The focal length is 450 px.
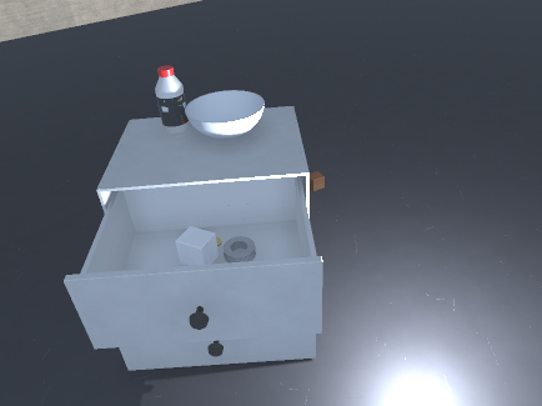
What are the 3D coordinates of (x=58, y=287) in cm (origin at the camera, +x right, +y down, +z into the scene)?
(-49.8, 19.8, 102.6)

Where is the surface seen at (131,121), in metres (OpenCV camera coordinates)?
(-0.309, -0.180, 0.989)

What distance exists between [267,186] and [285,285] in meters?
0.29

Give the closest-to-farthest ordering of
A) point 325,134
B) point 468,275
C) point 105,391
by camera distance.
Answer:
point 105,391, point 468,275, point 325,134

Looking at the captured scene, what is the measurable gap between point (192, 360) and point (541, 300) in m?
0.70

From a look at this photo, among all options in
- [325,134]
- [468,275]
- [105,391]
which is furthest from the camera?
[325,134]

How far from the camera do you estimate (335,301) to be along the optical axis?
0.95m

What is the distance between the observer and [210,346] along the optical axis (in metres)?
0.76

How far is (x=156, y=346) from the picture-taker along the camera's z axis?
790mm

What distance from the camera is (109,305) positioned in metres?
0.63

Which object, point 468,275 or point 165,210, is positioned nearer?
point 165,210

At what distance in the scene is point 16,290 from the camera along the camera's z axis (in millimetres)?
1027

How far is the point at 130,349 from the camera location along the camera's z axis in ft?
2.59

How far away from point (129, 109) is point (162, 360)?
132.4cm

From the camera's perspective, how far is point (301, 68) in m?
2.15

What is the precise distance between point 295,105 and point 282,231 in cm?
101.2

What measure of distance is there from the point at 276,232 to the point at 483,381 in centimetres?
44.5

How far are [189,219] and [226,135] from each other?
7.26 inches

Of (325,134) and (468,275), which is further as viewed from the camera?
(325,134)

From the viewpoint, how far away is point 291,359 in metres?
0.83

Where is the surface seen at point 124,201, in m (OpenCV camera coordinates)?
(-0.283, -0.002, 0.854)

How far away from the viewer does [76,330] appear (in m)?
0.92
